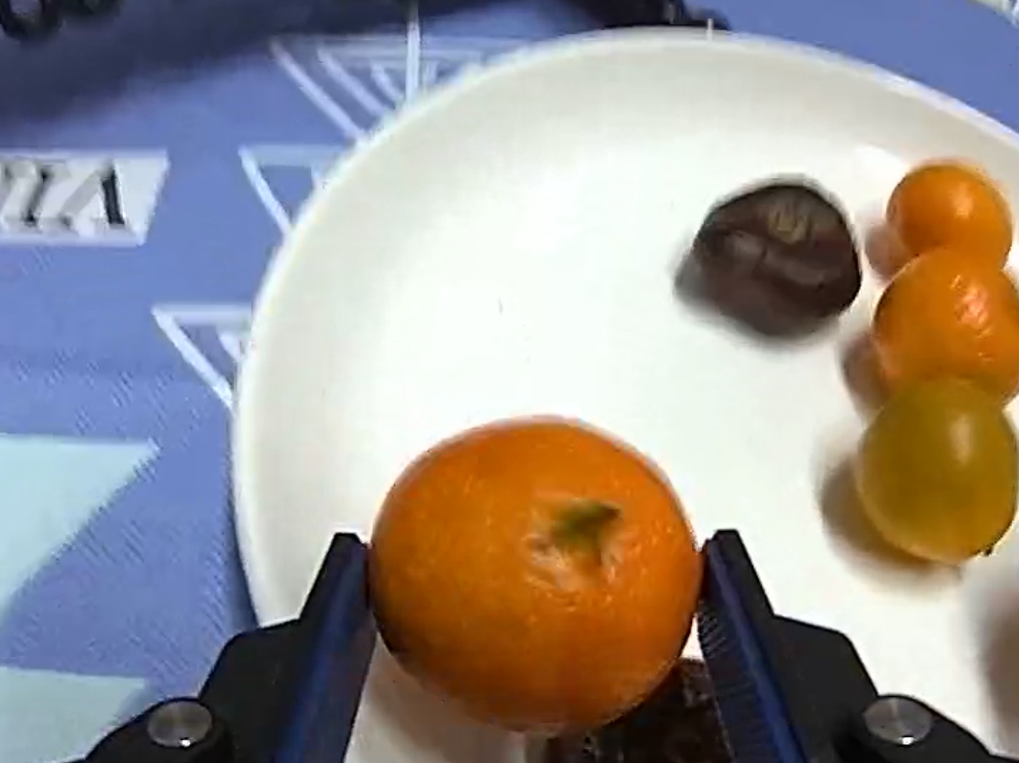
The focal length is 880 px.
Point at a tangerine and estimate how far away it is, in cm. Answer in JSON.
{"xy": [535, 558], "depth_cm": 10.0}
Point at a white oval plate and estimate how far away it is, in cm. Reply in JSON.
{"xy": [487, 261], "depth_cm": 20.1}
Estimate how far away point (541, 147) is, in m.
0.217
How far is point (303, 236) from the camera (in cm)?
16.7
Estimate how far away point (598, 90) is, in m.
0.225
